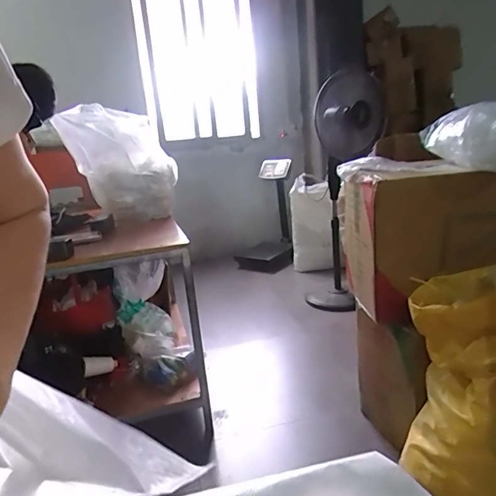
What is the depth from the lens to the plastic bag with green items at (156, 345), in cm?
159.5
